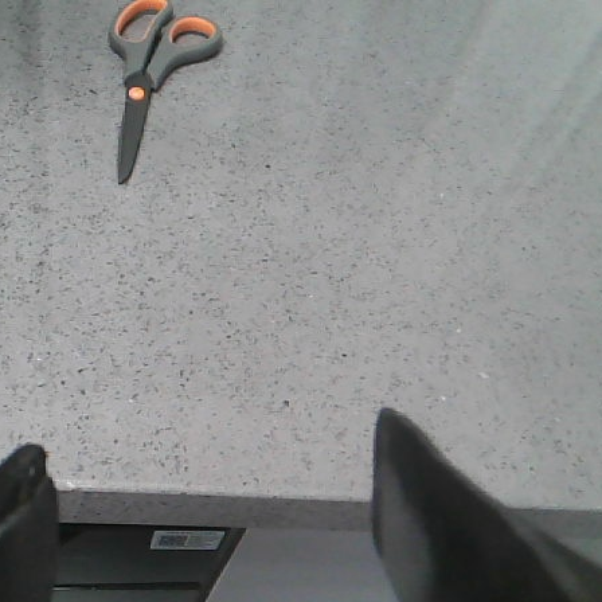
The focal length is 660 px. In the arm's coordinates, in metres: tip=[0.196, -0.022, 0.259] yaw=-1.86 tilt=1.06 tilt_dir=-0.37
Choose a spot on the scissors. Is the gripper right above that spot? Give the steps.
Scissors: at (151, 57)
Where the gripper would land: below the picture
Offset right in the picture ≈ -0.023 m
Offset up in the picture ≈ 0.381 m
Picture right, in the arm's axes = (cos(yaw), sin(yaw)) = (cos(-1.86), sin(-1.86)) = (-0.285, -0.958)
Picture up, in the arm's axes = (-sin(yaw), cos(yaw)) = (0.958, -0.285)
Move = offset right × picture right + offset up × picture up = -0.023 × (-0.285, -0.958) + 0.381 × (0.958, -0.285) = (0.372, -0.087) m
New position = tip + move = (0.196, -0.022) + (0.372, -0.087) = (0.568, -0.109) m
Distance to move = √(0.372² + (-0.087)²) = 0.382 m
Lined up (within 0.02 m)? 0.382 ≥ 0.02, so no
